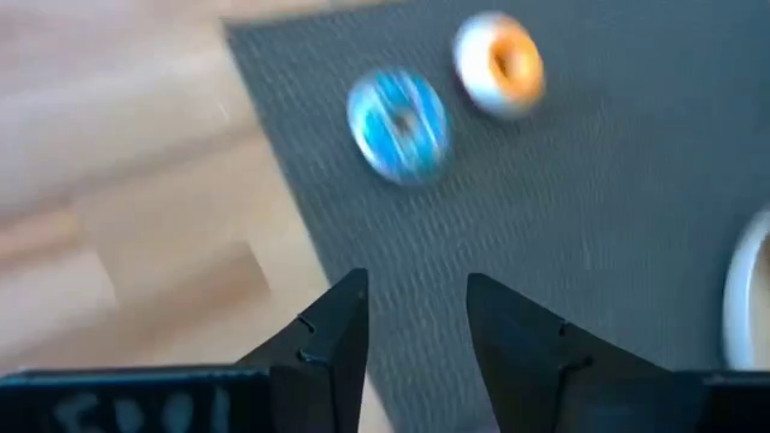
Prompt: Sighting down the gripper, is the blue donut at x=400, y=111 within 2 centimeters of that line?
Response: nope

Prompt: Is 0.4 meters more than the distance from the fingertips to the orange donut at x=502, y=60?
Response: yep

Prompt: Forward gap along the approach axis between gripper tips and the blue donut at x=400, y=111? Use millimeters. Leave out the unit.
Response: 107

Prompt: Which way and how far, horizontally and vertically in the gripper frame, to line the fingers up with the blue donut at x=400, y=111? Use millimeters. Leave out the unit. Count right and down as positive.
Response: [-5, -40]

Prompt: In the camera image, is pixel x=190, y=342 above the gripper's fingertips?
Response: nope

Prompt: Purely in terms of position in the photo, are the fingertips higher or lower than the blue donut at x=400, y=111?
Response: lower

